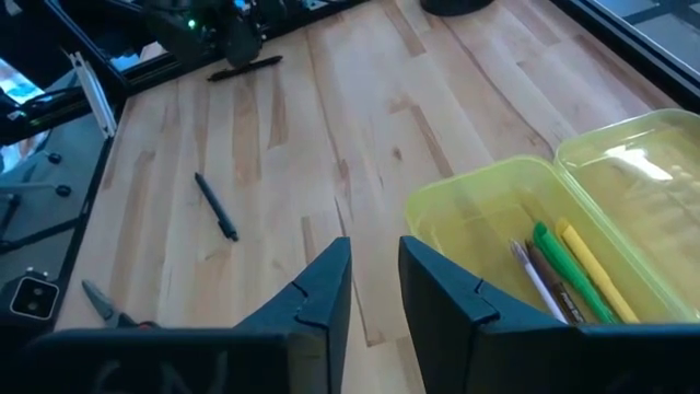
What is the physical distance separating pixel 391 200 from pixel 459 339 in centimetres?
31.8

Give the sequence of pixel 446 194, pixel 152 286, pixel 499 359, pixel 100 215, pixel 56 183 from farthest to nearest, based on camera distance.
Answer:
pixel 56 183 > pixel 100 215 > pixel 152 286 > pixel 446 194 > pixel 499 359

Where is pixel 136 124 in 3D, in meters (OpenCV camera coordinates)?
(-0.374, -0.123, 0.623)

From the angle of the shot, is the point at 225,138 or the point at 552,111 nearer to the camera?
the point at 552,111

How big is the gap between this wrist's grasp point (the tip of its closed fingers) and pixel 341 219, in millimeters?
279

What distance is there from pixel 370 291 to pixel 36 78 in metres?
3.452

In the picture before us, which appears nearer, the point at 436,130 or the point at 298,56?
the point at 436,130

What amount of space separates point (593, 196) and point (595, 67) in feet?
0.593

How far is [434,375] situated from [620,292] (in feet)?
0.892

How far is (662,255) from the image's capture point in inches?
11.02

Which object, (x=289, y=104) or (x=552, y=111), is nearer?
(x=552, y=111)

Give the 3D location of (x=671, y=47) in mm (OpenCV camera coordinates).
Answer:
(1311, -594, 1433)

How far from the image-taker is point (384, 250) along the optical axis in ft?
1.157

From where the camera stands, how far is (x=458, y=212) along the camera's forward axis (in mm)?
352

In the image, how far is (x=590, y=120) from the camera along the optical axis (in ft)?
1.210

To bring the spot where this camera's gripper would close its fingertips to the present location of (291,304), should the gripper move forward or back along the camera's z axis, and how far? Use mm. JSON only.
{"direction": "back", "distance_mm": 44}

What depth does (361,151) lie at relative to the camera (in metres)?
0.435

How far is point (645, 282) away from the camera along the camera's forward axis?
26.8 cm

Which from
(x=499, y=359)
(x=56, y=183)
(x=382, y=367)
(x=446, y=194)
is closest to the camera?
(x=499, y=359)

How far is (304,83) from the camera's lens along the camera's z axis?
54.9 centimetres

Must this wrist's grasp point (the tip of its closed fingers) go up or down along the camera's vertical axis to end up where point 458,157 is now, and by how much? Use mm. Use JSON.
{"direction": "up", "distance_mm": 59}

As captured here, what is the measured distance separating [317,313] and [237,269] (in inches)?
13.86

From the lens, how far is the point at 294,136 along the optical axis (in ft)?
1.594

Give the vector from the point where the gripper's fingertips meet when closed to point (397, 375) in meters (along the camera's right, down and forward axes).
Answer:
(0.029, 0.128, 0.177)

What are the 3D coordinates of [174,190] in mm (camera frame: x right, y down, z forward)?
(-241, -4, 492)

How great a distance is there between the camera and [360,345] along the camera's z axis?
30.8 cm

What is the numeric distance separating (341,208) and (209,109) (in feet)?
1.074
